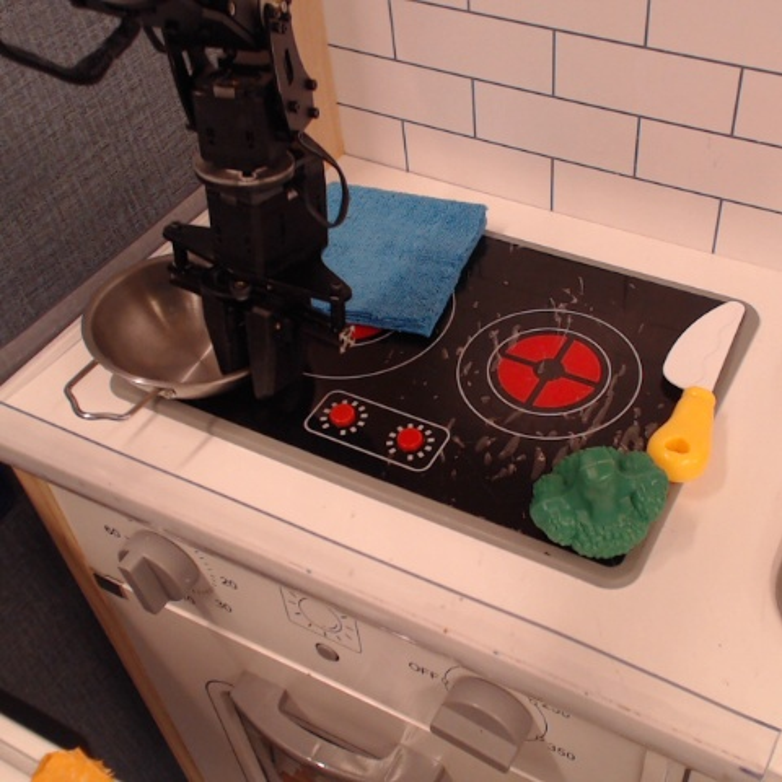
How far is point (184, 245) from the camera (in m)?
0.443
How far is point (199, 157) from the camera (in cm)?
40.7
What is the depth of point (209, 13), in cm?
32.8
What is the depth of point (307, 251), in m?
0.440
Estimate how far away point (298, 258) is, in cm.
43.5
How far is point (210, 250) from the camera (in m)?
0.436
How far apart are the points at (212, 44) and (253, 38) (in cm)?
1.9
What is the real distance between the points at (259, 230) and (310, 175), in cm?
3.5
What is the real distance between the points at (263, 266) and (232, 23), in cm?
11.0
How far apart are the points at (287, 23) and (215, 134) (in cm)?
5.2
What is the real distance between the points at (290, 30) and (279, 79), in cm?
2.1
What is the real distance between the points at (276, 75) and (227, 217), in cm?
6.7
